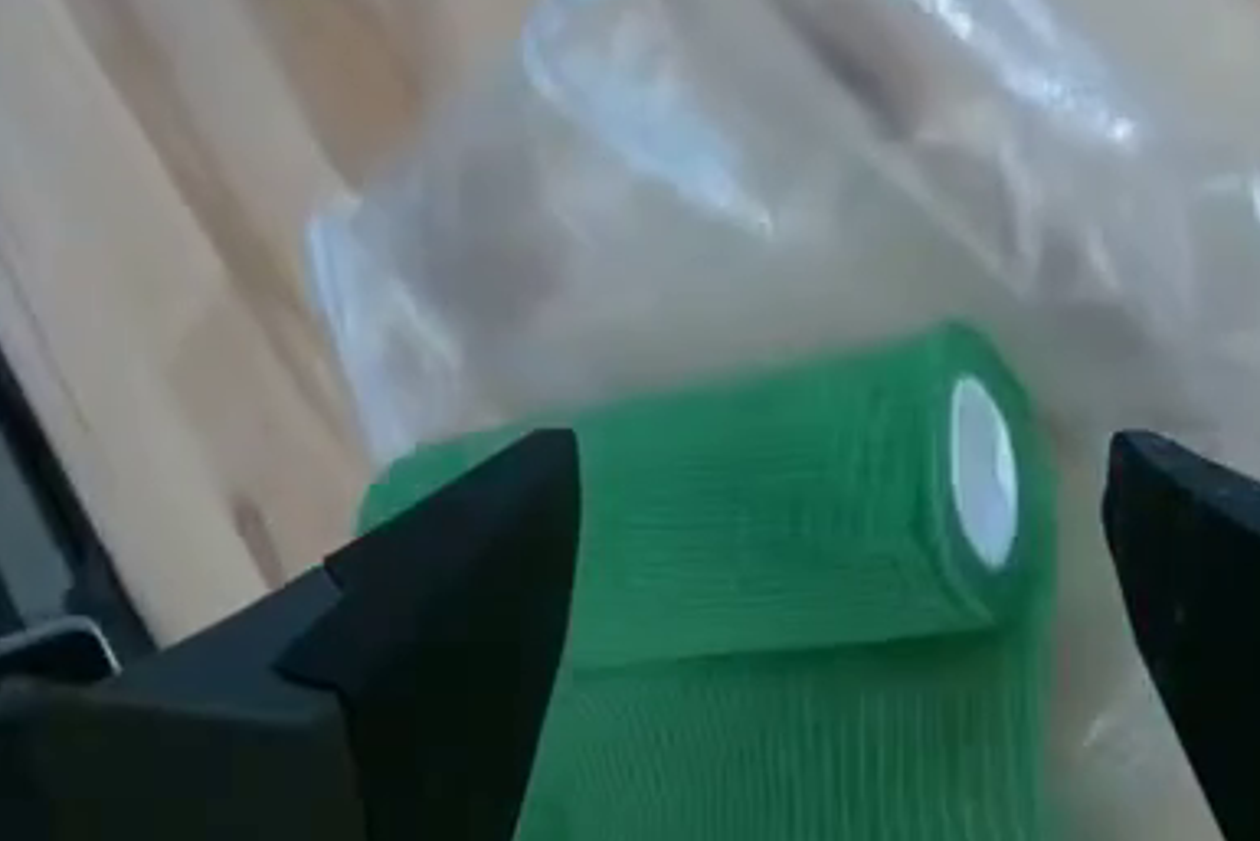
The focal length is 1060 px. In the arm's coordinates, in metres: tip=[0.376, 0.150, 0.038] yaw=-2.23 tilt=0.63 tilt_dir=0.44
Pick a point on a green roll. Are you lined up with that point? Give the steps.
Green roll: at (790, 731)
Spot straight below the gripper: (911, 443)
Offset right in the picture ≈ -0.016 m
Offset up in the picture ≈ -0.039 m
Picture right, in the arm's axes = (cos(yaw), sin(yaw)) = (cos(-2.23), sin(-2.23)) = (-0.612, -0.790)
Picture up, in the arm's axes = (-sin(yaw), cos(yaw)) = (0.790, -0.612)
Move = offset right · picture right + offset up · picture up = -0.016 · (-0.612, -0.790) + (-0.039) · (0.790, -0.612) = (-0.021, 0.037) m
New position = tip + move = (0.376, 0.150) + (-0.021, 0.037) = (0.355, 0.187) m
Length of the move = √((-0.021)² + 0.037²) = 0.043 m
Lined up (within 0.02 m)? 0.043 ≥ 0.02, so no
